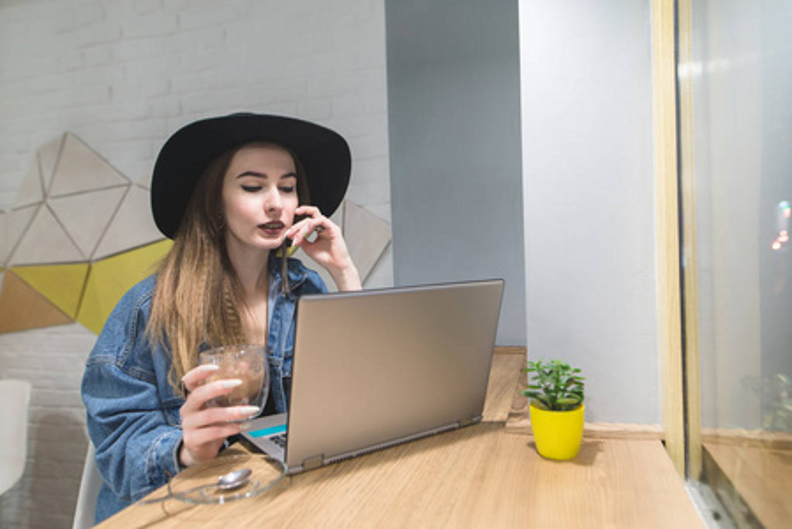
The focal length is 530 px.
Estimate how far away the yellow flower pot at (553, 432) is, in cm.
86.1
